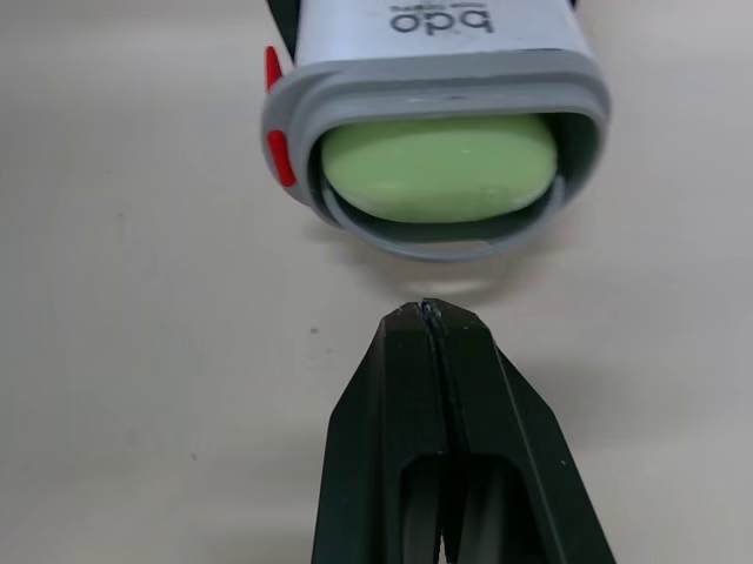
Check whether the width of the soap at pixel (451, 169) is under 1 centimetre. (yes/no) no
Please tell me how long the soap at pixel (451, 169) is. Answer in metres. 0.047 metres
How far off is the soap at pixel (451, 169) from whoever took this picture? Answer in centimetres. 8.8 centimetres
